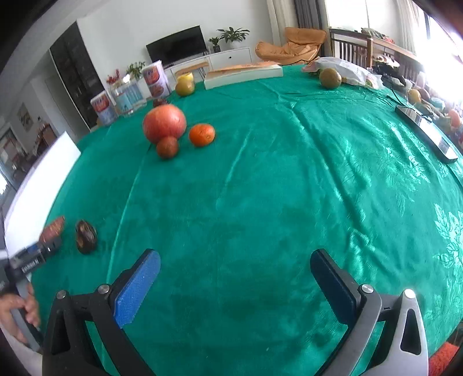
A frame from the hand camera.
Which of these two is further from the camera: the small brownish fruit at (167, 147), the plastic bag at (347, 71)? plastic bag
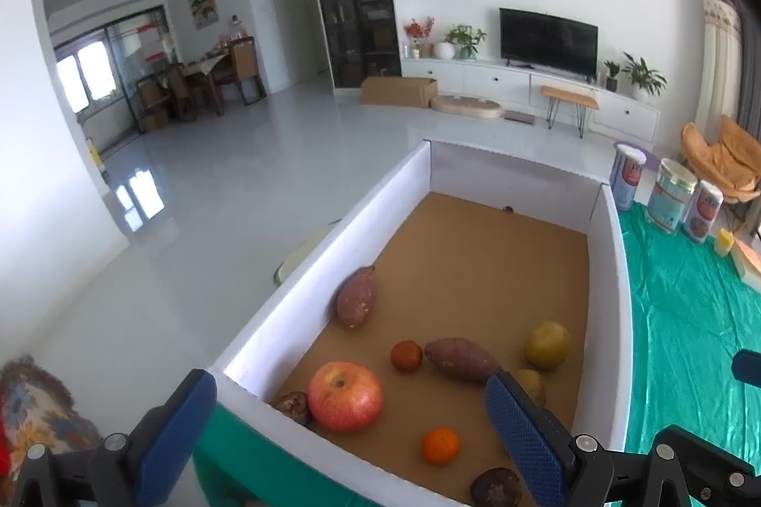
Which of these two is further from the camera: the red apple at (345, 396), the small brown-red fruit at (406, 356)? small brown-red fruit
